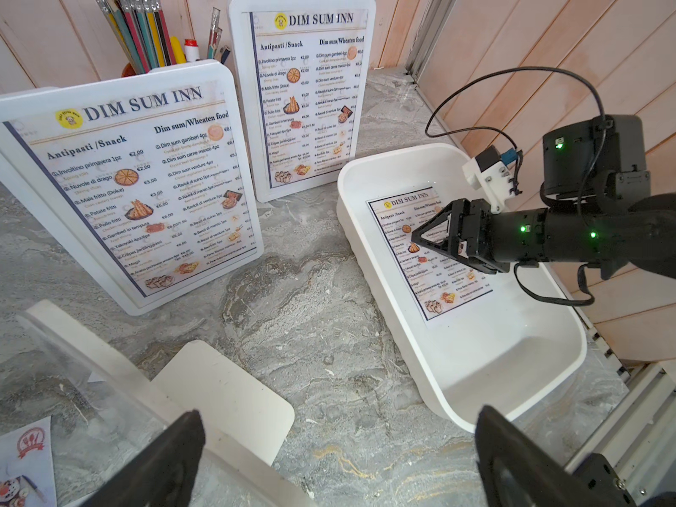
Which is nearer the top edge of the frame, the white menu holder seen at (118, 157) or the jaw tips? The white menu holder seen at (118, 157).
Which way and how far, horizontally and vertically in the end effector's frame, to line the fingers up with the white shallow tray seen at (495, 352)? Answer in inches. right 9.0; down 8.3
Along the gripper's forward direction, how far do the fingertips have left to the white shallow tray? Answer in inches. 9.7
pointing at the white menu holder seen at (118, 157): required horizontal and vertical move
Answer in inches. left 6.5; up 2.2
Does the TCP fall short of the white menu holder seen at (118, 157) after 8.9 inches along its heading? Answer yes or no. No.
